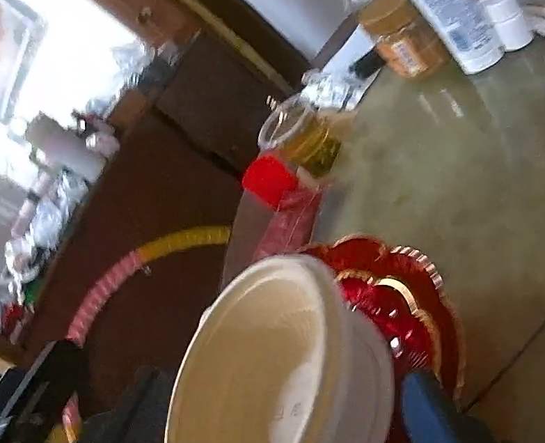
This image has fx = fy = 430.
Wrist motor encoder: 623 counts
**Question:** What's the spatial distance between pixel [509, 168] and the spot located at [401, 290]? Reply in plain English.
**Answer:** Estimated: 15.0 centimetres.

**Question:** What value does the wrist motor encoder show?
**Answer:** The wrist motor encoder shows 623 counts.

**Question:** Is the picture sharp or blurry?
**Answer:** The picture is rather soft and blurry, with little fine detail.

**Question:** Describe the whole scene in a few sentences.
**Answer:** A cream-coloured, open container is in the foreground, in front of a shiny red dish with a scalloped edge on a greenish-grey surface. Further back are a red-topped object, a clear jar with something yellowish in it, and a few bottles or jars. The left side is dark brown, with a cluttered area beyond it.

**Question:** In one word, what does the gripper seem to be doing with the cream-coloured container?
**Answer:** Holding

